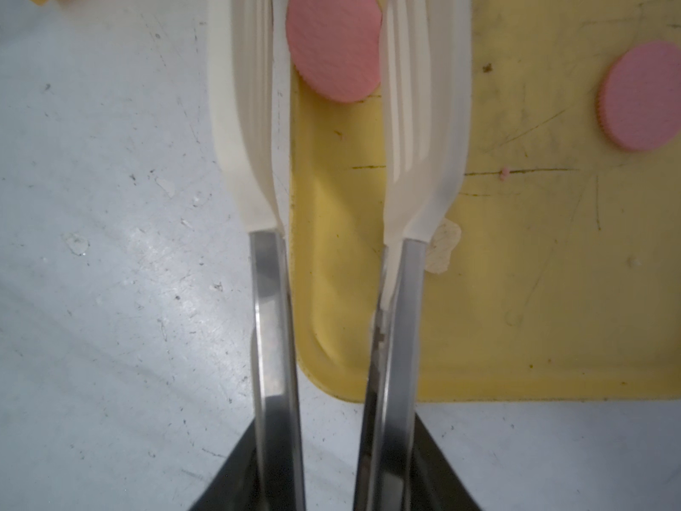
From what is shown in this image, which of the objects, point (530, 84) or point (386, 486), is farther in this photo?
point (530, 84)

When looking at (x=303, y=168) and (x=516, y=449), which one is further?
(x=516, y=449)

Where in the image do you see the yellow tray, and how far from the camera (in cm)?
(558, 309), 14.3 cm

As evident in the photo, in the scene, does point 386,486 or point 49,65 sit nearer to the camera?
point 386,486

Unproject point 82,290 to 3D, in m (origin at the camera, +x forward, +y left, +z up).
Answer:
(0.127, 0.117, -0.015)

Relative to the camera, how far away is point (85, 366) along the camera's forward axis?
132mm

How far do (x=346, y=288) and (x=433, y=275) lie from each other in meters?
0.041

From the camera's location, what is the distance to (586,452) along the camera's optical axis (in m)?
0.160

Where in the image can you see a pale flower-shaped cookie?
(441, 247)

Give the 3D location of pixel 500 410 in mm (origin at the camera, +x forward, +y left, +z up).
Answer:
(152, -84, -76)

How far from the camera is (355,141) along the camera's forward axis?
0.408 ft

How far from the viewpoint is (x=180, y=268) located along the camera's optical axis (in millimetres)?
130

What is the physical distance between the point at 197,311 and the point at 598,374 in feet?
0.667

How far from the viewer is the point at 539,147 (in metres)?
0.131

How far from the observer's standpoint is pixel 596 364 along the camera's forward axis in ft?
0.490

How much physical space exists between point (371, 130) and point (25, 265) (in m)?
0.162

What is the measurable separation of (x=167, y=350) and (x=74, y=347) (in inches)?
1.64

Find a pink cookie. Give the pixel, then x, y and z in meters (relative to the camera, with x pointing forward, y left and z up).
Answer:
[335, 48], at (0.107, 0.002, 0.072)

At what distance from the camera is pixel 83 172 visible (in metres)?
0.120

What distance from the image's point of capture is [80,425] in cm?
13.6
